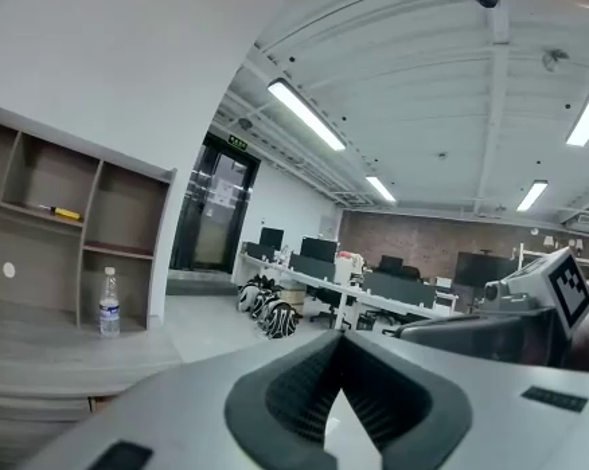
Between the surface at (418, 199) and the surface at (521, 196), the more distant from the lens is the surface at (418, 199).
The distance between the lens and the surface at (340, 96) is 2.0 m.
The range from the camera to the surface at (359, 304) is 2.7 m.
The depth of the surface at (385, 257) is 4.7 m.
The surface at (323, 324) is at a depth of 3.0 m.
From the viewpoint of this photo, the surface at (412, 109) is 1.8 m away.
